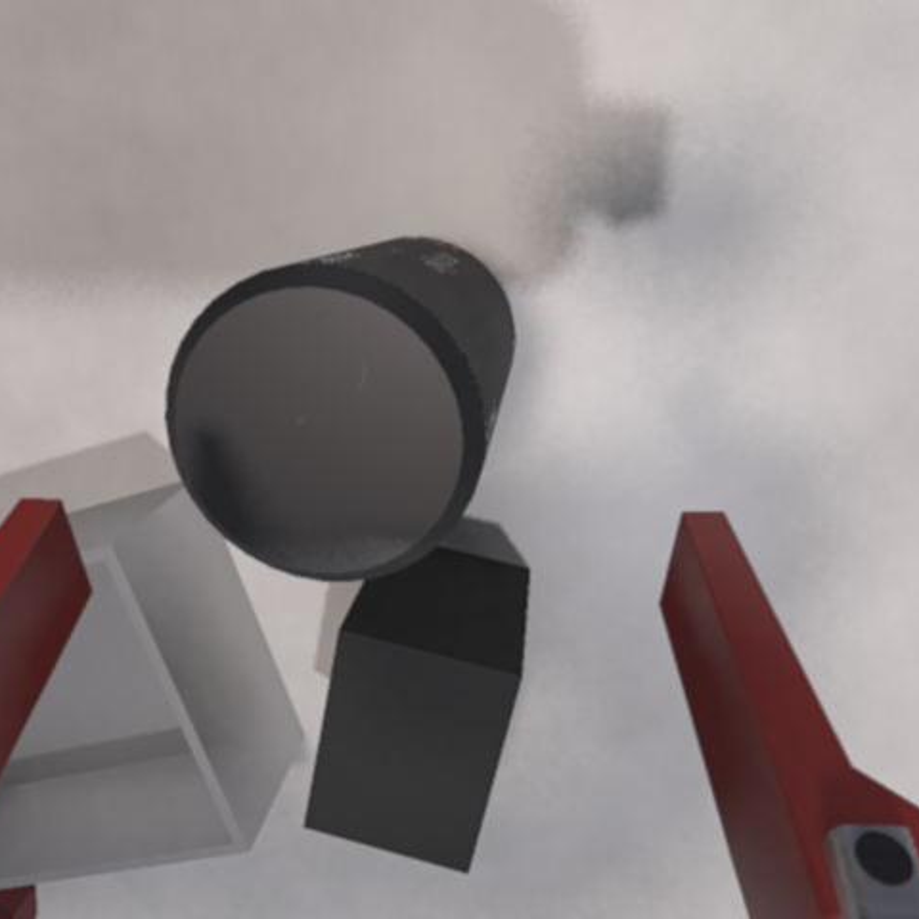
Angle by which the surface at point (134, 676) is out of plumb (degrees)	90
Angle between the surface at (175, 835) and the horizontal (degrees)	90
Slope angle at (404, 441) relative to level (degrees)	0
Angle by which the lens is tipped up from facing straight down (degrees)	19
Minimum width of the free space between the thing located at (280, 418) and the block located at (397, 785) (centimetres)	4.1
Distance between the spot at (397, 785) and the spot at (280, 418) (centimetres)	13.9
